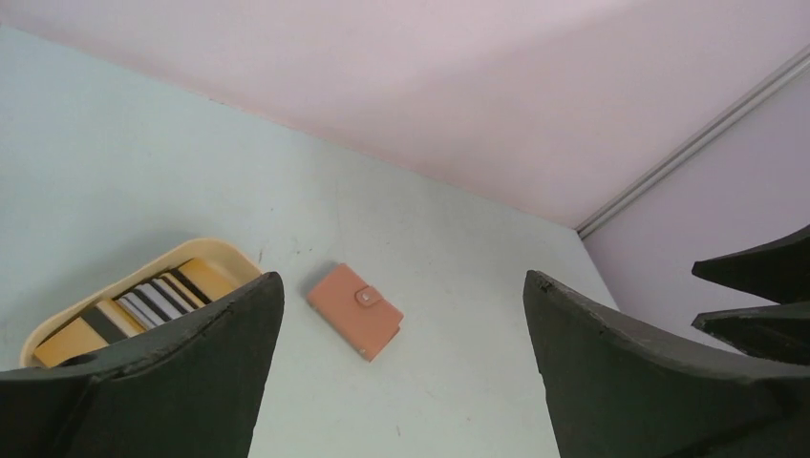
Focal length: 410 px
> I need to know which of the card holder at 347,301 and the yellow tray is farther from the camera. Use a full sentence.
Between the card holder at 347,301 and the yellow tray, the one lying at greater depth is the card holder.
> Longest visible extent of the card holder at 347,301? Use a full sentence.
Measured end to end, the card holder at 347,301 is approximately 104 millimetres.
